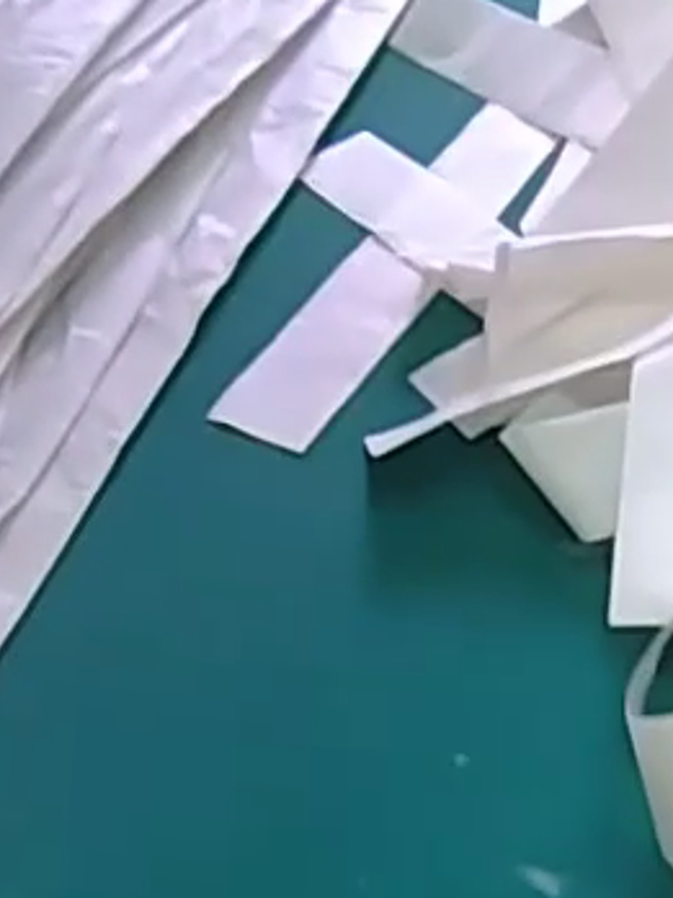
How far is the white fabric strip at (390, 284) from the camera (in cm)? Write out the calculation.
Opposite edges: (501, 108), (210, 419)
True size: about 18.0 cm
Apparent size = sqrt((501 - 210)^2 + (419 - 108)^2) = 426 px
Focal length: about 1480 px
Depth = focal length * true size / apparent size = 1480 * 18.0 / 426 = 62.5 cm
